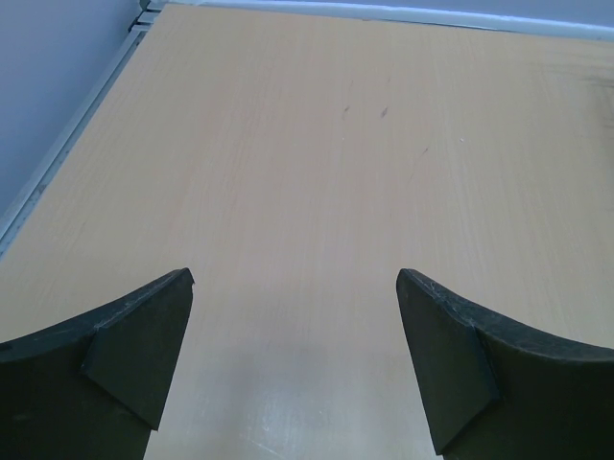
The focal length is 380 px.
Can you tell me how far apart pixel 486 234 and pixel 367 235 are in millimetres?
83

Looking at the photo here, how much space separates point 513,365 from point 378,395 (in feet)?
0.490

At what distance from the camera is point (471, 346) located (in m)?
0.085

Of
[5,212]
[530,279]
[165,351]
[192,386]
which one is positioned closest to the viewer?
[165,351]

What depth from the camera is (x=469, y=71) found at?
36.6 centimetres

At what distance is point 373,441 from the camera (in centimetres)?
19.0

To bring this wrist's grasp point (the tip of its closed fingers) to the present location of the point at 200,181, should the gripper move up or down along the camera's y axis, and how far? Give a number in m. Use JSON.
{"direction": "up", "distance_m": 0.057}

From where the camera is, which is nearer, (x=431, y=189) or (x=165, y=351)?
(x=165, y=351)

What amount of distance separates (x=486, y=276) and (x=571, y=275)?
5.7 centimetres

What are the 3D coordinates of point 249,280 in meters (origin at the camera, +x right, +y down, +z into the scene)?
(-0.038, 0.029, 0.239)

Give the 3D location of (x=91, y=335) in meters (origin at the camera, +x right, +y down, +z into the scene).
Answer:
(-0.049, 0.023, 0.084)

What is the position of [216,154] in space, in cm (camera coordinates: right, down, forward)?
(-7.4, -6.4, 29.8)

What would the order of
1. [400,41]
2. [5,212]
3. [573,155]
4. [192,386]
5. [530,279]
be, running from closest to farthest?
[192,386] < [530,279] < [5,212] < [573,155] < [400,41]

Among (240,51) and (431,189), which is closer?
(431,189)

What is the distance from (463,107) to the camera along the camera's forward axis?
1.101 ft

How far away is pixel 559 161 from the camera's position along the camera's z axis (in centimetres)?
30.1

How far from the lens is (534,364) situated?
0.200ft

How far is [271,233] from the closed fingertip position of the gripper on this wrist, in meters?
0.112

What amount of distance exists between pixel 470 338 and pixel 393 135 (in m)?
0.255

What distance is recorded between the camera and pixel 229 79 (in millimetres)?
351

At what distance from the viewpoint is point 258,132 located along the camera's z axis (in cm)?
31.3

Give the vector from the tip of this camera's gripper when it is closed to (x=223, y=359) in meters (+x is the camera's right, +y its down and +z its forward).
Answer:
(-0.043, 0.054, 0.062)

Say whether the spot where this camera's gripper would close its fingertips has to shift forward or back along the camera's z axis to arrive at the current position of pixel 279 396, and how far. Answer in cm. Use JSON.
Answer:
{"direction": "forward", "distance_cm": 5.2}

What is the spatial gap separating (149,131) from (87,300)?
151 millimetres

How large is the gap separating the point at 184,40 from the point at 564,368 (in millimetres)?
429

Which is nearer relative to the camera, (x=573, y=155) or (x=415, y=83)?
(x=573, y=155)

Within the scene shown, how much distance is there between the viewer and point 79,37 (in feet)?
1.190
